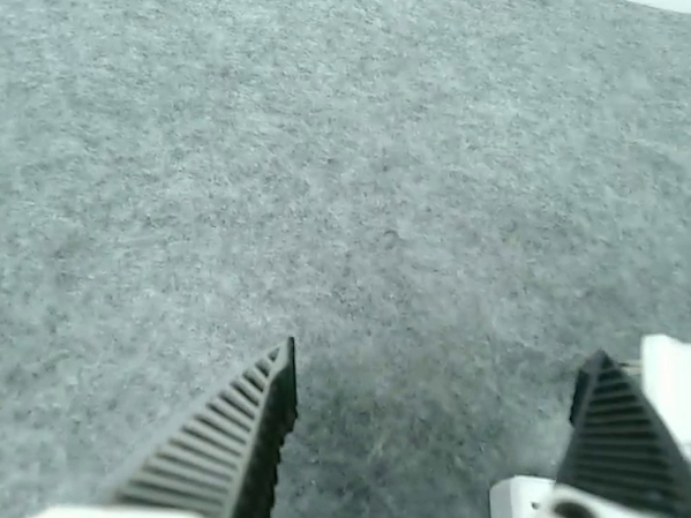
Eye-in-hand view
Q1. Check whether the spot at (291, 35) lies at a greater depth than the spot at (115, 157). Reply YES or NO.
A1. YES.

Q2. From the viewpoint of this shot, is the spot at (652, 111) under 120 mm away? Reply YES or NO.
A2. NO.

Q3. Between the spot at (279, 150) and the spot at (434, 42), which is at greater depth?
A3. spot at (434, 42)

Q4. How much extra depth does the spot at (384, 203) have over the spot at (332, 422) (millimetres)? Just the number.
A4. 30

